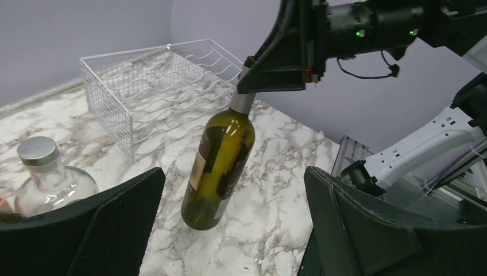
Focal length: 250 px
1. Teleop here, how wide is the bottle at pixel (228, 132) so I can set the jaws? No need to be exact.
The width across the bottle at pixel (228, 132) works out to 67 mm.
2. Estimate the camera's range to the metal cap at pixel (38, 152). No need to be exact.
Looking through the camera, the metal cap at pixel (38, 152) is about 261 mm away.
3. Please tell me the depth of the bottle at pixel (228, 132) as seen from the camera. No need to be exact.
In camera coordinates, the bottle at pixel (228, 132) has a depth of 318 mm.
